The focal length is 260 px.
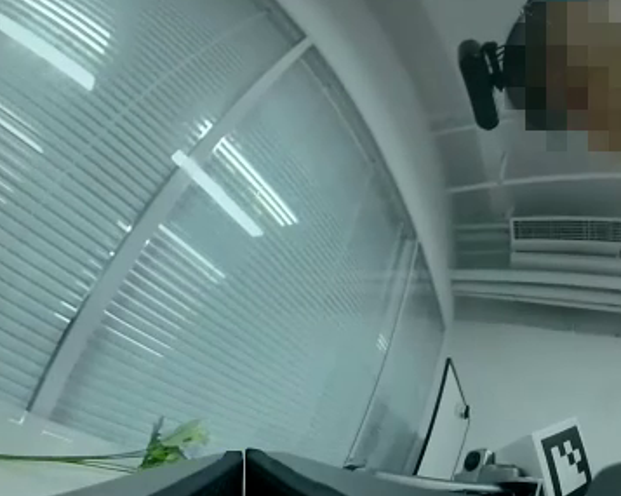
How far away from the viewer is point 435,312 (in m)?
1.742

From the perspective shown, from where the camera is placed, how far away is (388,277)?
113.5cm

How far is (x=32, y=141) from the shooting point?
0.261 metres

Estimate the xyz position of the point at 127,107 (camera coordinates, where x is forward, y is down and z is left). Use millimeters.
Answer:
(392, -275, 298)

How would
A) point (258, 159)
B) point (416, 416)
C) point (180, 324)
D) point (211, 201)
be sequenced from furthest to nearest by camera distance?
point (416, 416) > point (258, 159) > point (211, 201) > point (180, 324)

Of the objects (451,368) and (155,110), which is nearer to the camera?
(155,110)

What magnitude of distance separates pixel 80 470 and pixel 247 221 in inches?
20.85

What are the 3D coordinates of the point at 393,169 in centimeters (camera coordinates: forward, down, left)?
(122.7, -34.9, -37.1)

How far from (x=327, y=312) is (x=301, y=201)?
1.052 feet

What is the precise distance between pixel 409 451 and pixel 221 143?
6.330ft

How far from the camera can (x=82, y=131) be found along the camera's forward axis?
0.325m

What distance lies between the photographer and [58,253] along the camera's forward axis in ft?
0.896

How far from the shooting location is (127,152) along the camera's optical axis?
382 millimetres

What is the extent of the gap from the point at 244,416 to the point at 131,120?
645 mm

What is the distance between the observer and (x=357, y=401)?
2.905ft

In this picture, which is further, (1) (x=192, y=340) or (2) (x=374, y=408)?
(2) (x=374, y=408)

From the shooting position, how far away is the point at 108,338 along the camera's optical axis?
1.002ft

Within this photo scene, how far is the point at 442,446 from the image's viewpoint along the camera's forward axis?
98.0 cm

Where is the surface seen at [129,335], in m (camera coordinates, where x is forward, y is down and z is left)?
(0.334, 0.129, 0.284)

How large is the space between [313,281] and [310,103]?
551 mm

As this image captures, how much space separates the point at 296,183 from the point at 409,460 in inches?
71.18

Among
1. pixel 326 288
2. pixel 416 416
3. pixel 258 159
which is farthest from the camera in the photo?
pixel 416 416

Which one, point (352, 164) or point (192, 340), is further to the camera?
point (352, 164)
